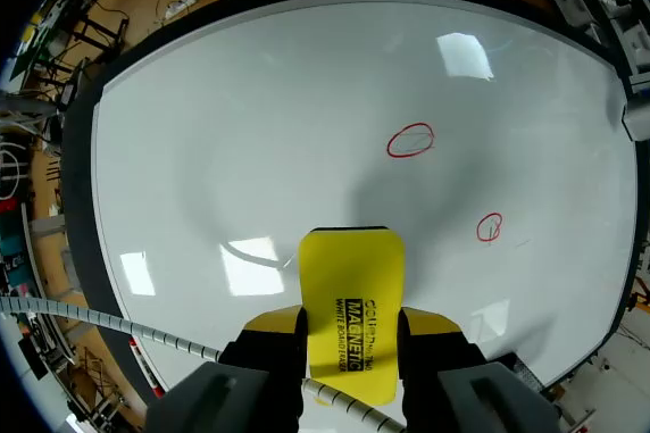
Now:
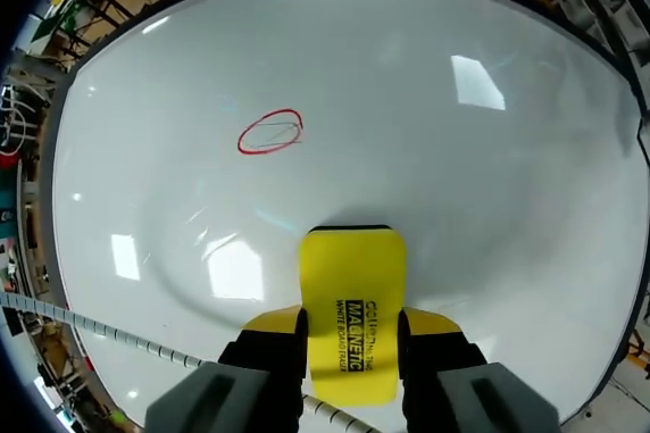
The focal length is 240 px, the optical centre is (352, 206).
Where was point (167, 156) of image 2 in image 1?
[308, 162]
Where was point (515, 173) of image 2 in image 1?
[545, 156]
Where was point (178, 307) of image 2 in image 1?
hidden
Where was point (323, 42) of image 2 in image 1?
[429, 70]
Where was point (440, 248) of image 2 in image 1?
[513, 207]
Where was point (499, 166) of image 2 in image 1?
[537, 153]
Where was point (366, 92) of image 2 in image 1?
[465, 111]
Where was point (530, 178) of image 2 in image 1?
[553, 159]
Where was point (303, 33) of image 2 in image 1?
[413, 60]
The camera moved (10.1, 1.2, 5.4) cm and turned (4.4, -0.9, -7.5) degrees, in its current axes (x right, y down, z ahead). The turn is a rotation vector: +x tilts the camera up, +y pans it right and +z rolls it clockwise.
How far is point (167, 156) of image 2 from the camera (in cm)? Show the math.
In image 1: (308, 162)
Lens distortion: too large to triangulate
Estimated depth ≈ 12.8 cm
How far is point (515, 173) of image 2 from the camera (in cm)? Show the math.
In image 1: (545, 156)
Lens distortion: too large to triangulate
Estimated depth ≈ 13.2 cm
